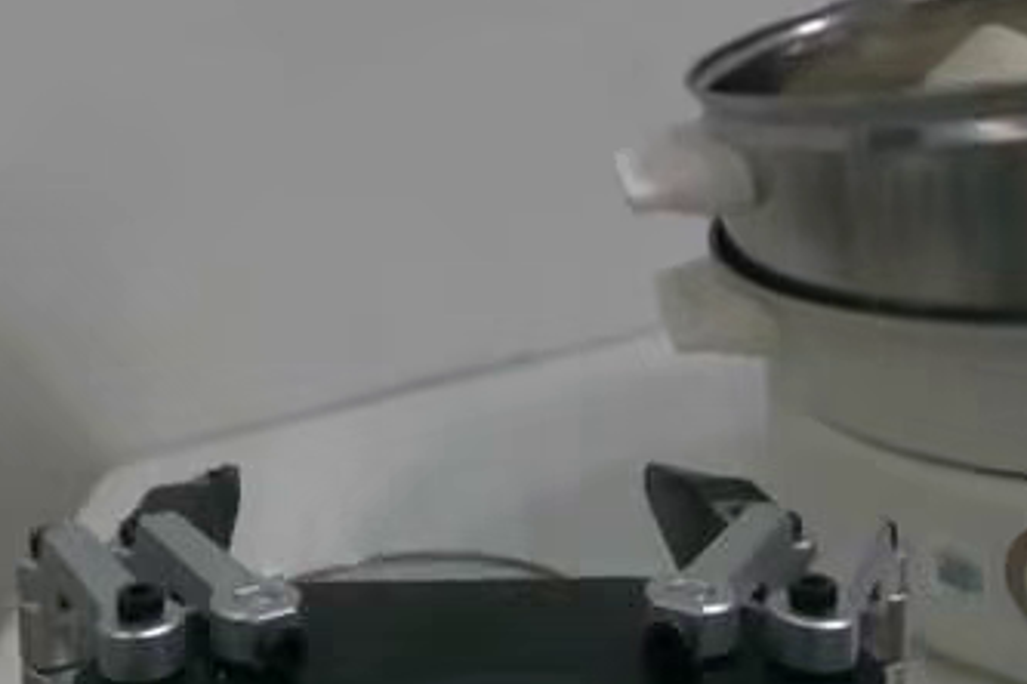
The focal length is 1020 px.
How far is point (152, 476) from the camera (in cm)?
74.1
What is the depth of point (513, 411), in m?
0.68
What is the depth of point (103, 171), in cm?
73.4
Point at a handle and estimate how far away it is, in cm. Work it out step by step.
Position in the image: (686, 177)
Edges: (625, 190), (741, 158)
Size in pixels = √((741 - 625)² + (190 - 158)²) = 120 px
Actual size ≈ 4.4 cm
Depth = focal length × actual size / size in pixels = 1020 × 4.4 / 120 = 37.4 cm
